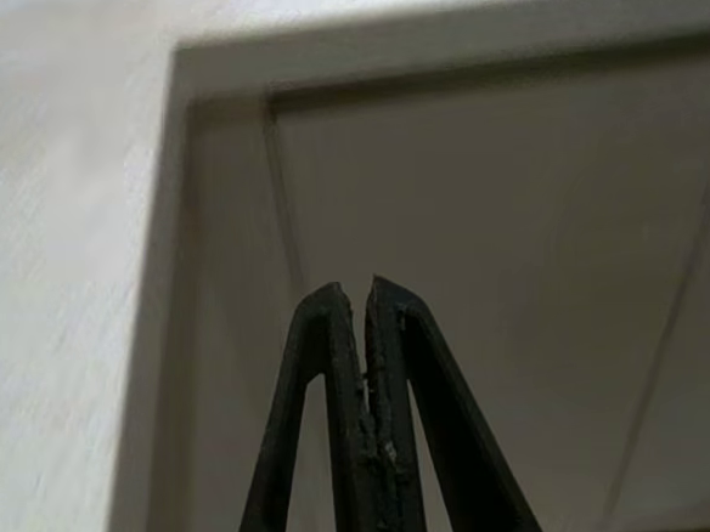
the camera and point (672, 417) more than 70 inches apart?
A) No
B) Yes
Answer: A)
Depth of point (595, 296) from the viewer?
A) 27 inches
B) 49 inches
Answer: A)
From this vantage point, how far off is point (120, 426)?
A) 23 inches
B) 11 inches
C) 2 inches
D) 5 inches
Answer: B)
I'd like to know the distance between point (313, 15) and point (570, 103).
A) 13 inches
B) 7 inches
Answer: B)
